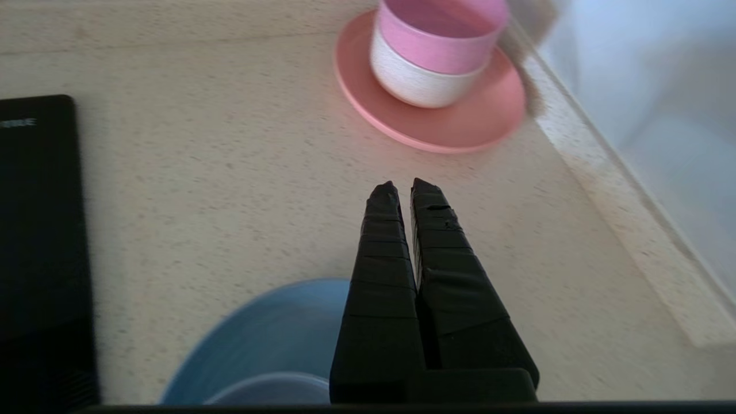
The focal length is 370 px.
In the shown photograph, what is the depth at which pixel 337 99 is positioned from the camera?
14.07 inches

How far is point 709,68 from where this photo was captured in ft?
0.917

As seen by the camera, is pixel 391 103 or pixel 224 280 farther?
pixel 391 103

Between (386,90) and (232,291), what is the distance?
231mm

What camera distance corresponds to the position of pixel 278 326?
24.4 centimetres

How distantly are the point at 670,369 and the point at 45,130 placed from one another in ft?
1.739

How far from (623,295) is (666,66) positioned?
0.645 ft

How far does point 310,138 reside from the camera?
330 mm

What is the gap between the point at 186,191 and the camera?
0.286 metres

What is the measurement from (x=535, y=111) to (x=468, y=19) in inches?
5.32

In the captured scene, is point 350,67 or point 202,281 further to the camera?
point 350,67

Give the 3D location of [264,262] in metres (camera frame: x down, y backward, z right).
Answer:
(0.037, -0.273, -0.075)

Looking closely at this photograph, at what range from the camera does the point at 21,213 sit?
252 millimetres

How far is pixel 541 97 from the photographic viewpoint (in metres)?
0.400

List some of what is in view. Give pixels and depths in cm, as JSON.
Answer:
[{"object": "pink round plate", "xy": [431, 121], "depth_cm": 36.1}, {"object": "pink-and-white bowl", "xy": [431, 54], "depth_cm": 31.0}, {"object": "blue-grey round bowl", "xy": [270, 391], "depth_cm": 19.7}, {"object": "light-blue round plate", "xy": [270, 339], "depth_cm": 24.1}]

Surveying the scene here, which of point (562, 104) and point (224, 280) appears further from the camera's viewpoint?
point (562, 104)

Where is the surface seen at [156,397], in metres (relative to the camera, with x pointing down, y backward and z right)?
(0.111, -0.222, -0.127)

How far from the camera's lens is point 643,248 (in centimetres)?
34.0
